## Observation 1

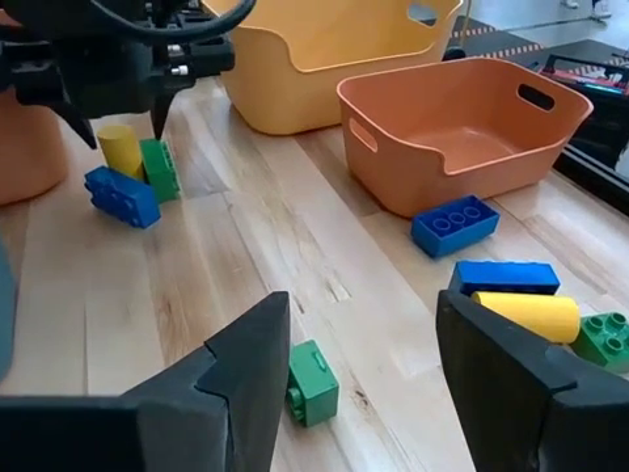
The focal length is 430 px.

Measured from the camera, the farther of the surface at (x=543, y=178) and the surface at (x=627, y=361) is the surface at (x=543, y=178).
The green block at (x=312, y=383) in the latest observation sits 0.218 m from the camera.
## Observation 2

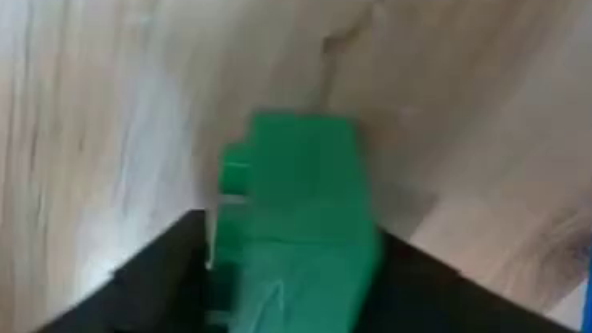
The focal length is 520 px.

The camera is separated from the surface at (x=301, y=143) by 0.090 m.
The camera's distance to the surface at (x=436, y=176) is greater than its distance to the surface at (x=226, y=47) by 0.022 m.
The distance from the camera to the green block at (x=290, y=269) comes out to 0.077 m.
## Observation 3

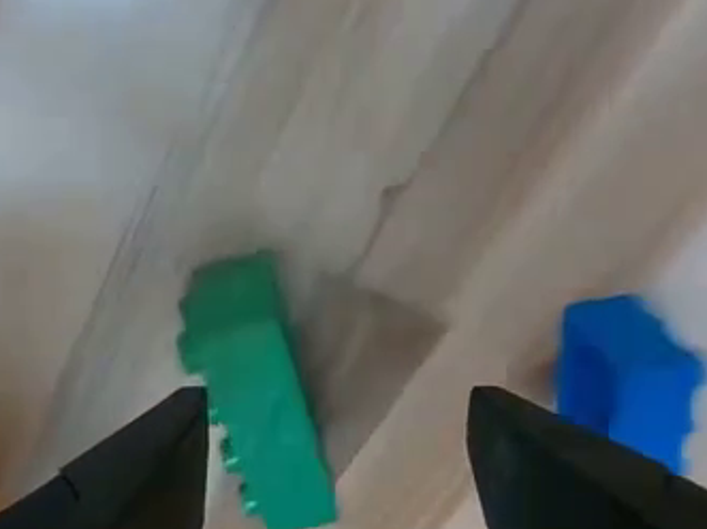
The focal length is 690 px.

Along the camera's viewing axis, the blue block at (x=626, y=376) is 0.162 m out.
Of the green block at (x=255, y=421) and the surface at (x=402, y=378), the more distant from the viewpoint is the surface at (x=402, y=378).
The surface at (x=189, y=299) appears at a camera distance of 0.159 m.
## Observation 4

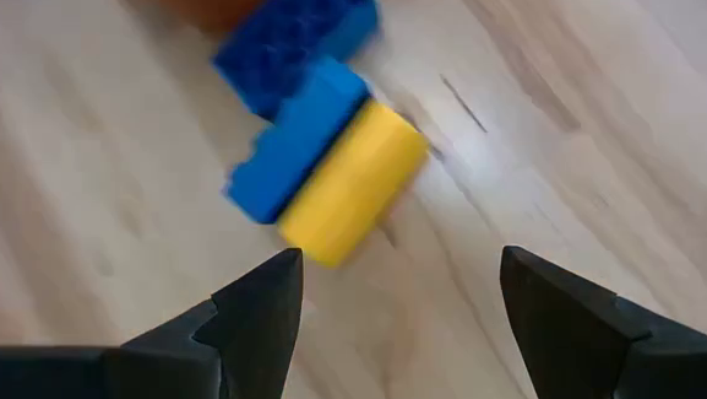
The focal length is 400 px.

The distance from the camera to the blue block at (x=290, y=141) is 0.144 m.
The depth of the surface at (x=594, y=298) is 0.073 m.
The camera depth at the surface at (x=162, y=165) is 0.190 m.
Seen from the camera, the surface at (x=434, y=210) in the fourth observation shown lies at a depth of 0.160 m.
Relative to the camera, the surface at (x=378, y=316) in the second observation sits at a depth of 0.083 m.
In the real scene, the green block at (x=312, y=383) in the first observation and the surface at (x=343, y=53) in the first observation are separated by 0.519 m, point to point.
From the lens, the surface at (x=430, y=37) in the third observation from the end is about 0.087 m away.
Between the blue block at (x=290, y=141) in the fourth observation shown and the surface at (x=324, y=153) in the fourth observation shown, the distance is 0.013 m.
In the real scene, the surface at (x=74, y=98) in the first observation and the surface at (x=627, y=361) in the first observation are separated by 0.356 m, point to point.
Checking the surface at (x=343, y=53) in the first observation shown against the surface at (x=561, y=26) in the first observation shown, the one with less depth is the surface at (x=343, y=53) in the first observation shown.
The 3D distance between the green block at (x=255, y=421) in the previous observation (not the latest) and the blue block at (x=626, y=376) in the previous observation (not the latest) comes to 0.084 m.
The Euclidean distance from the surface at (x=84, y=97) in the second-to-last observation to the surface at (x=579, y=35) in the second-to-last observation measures 0.103 m.
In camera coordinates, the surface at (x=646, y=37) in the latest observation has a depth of 0.146 m.
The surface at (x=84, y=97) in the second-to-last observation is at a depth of 0.137 m.
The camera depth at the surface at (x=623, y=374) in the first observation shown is 0.253 m.
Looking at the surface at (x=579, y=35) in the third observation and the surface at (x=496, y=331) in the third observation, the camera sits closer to the surface at (x=579, y=35) in the third observation.
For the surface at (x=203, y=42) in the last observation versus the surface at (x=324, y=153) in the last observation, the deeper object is the surface at (x=203, y=42) in the last observation.
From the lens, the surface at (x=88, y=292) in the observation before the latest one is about 0.159 m away.
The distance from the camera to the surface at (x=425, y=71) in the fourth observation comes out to 0.164 m.
